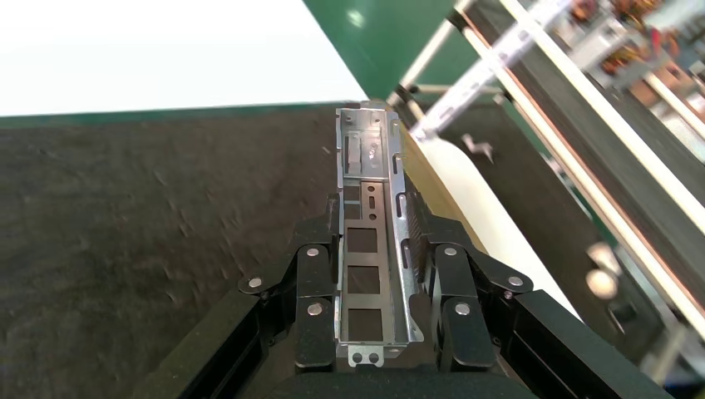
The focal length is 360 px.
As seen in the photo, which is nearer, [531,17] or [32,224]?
[32,224]

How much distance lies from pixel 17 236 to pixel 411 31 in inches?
84.41

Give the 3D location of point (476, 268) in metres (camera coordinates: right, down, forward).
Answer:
(0.040, 0.021, 0.116)

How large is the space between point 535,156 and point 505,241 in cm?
120.5

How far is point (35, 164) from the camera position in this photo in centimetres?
22.2

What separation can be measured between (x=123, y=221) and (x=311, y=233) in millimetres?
162

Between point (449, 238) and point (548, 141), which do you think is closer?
point (449, 238)

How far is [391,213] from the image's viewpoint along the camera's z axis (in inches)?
6.57

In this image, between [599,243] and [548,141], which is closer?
[548,141]

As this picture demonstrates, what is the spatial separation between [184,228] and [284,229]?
2.83 inches

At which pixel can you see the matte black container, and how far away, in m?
(125, 249), 0.220 m

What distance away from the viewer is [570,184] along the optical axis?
1.508 m

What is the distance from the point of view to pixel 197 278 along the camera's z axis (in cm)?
23.2

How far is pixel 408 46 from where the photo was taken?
79.88 inches

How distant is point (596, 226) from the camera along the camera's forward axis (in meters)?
1.441

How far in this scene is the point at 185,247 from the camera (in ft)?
0.785

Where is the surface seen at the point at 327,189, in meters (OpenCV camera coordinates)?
(-0.023, -0.013, 0.324)

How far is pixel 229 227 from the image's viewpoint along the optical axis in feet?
0.859
